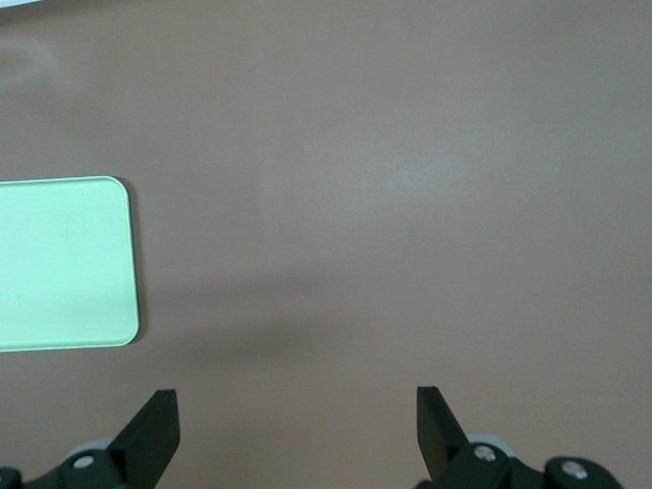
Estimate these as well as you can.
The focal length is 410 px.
Q: Depth reading at point (257, 326) in inches?
A: 25.2 inches.
Q: Depth estimate for point (458, 461), please. Give it in inches.
A: 4.1 inches.
Q: Determine whether point (246, 333) is positioned at a distance of less than 10 inches from the camera.
A: No.
Q: How far into the scene is point (560, 238), counting from the camera in inches?
A: 24.4 inches.
Q: Please determine how far apart point (246, 333) and point (261, 139) are. Give it in inches.
A: 11.9 inches.
Q: depth from camera for point (145, 238)
Give it in inches.
A: 25.0 inches.
Q: From where this photo was taken, how far away is point (261, 139) in inches?
A: 24.4 inches.
